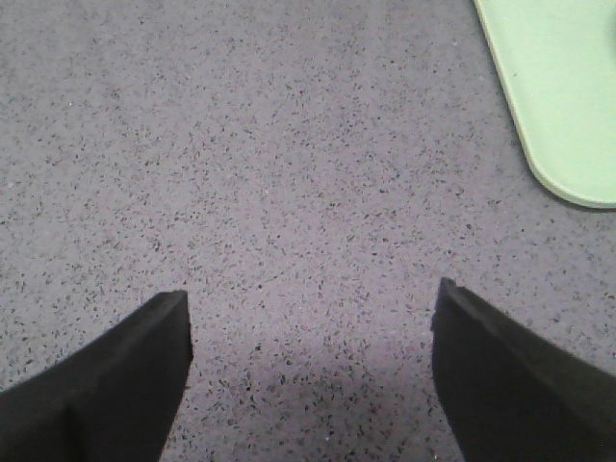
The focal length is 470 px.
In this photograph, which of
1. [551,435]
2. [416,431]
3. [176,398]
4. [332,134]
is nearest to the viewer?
[551,435]

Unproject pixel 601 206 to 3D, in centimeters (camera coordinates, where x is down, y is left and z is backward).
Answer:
(-0.2, -16.2, -26.3)

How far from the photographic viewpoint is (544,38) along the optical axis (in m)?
0.35

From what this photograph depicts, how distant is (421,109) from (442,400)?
243 mm

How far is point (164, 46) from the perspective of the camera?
36.6cm

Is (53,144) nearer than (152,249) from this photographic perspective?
No

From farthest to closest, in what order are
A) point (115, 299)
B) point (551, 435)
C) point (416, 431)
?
point (115, 299) → point (416, 431) → point (551, 435)

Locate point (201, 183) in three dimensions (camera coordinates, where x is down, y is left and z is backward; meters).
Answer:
(-0.016, 0.066, -0.292)

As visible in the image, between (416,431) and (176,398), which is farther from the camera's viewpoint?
(416,431)

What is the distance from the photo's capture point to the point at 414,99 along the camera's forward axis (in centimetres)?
32.5

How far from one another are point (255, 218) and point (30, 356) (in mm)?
134

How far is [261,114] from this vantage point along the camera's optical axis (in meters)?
0.32

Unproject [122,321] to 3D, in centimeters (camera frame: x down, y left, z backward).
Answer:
(2.2, 3.7, -9.4)

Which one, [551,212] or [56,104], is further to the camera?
[56,104]

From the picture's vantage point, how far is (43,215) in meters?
0.28

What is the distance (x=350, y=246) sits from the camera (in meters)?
0.26

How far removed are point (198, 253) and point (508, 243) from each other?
17.2cm

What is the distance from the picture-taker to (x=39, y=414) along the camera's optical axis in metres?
0.06

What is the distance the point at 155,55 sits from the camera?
1.182 ft

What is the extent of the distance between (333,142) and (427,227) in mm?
83

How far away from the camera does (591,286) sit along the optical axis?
24.7 centimetres

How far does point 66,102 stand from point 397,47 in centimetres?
24.2

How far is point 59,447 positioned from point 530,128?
30.9 cm
